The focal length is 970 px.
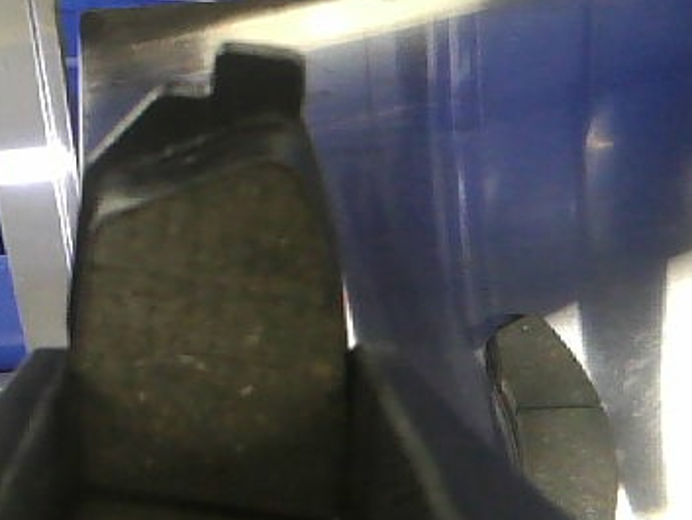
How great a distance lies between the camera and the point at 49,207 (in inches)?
27.76

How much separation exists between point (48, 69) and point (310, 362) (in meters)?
0.572

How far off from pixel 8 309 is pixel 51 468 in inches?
31.41

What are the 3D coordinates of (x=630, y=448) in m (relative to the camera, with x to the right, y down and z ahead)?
(0.107, 0.071, 0.398)

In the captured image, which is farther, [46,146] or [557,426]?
[46,146]

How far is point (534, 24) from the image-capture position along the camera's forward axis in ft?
2.073

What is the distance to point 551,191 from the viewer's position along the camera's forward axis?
50.8cm

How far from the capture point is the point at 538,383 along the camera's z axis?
15.97 inches

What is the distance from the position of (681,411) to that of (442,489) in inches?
13.80

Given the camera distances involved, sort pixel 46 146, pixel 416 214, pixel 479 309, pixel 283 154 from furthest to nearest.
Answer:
pixel 46 146
pixel 416 214
pixel 479 309
pixel 283 154

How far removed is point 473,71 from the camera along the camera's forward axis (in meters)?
0.587

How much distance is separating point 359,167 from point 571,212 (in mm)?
106

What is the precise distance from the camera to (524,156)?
530 mm

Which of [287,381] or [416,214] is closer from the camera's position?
[287,381]

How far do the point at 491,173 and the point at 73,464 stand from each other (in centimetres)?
42.8

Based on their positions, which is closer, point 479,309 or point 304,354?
point 304,354

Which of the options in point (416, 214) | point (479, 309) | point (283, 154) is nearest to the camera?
point (283, 154)

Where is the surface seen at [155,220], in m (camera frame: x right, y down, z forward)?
(-0.020, -0.004, 0.102)

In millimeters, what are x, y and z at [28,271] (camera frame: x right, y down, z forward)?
(-250, 11, 743)

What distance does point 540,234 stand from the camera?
48.3 cm

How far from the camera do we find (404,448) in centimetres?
9.4

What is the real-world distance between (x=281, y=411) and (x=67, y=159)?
60.2 cm

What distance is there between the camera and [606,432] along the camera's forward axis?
15.31 inches
